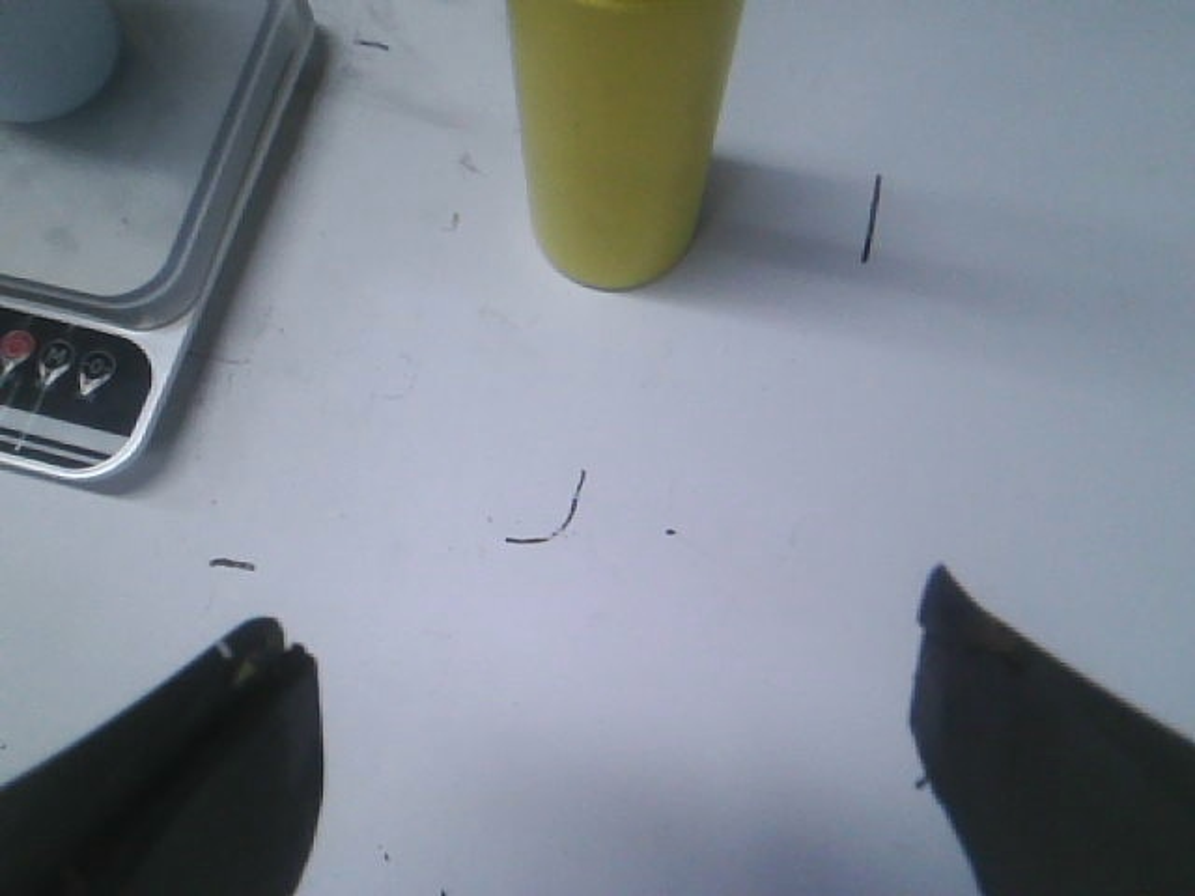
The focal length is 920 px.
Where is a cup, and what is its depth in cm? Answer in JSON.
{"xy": [620, 79], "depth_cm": 22.2}
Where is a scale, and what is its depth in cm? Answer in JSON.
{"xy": [126, 191], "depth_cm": 31.1}
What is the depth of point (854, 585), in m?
0.310
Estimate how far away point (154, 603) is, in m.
0.306
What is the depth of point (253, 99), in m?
0.327
